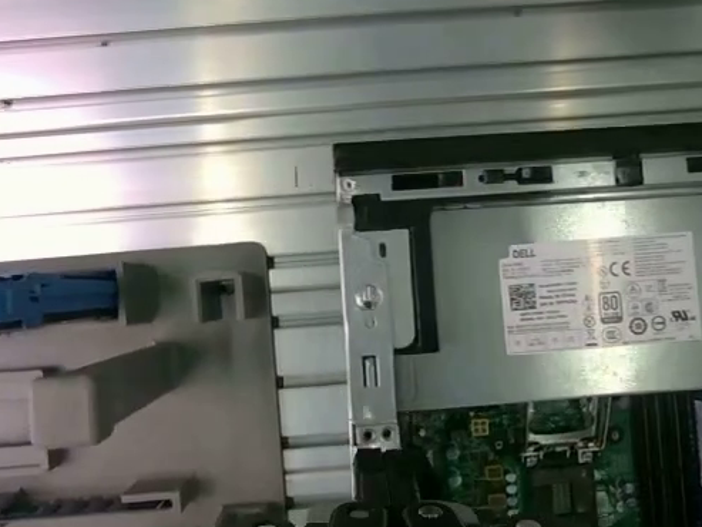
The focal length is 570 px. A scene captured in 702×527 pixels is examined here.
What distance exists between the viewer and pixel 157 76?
0.38 m

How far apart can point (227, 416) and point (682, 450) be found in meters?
0.29

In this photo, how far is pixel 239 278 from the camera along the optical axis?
0.34 meters

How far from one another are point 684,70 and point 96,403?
418mm

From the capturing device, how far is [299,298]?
1.241 ft

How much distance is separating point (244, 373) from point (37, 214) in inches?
6.97

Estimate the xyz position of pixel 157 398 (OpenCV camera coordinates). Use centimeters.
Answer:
(-11.5, 8.0, 33.4)

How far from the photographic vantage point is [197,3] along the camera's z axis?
384 millimetres

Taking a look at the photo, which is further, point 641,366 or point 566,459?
point 566,459

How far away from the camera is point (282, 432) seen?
0.37m

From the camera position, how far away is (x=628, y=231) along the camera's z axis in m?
0.22

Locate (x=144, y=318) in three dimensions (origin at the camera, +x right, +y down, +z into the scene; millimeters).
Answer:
(-131, 35, 357)

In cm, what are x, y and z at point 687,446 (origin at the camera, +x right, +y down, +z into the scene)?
(21.1, 11.5, 35.4)

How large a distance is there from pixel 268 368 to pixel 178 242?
0.337ft

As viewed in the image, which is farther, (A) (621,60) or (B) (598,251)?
(A) (621,60)

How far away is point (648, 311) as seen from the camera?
22.0 centimetres

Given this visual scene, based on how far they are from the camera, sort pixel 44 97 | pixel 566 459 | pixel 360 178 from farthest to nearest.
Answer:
pixel 44 97
pixel 566 459
pixel 360 178

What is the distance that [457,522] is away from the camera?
11.1 centimetres

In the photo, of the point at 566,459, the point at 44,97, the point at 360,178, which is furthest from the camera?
the point at 44,97

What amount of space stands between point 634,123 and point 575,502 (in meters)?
0.26

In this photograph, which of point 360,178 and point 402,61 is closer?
point 360,178

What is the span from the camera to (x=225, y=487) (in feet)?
1.20

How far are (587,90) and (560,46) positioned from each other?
0.04 metres
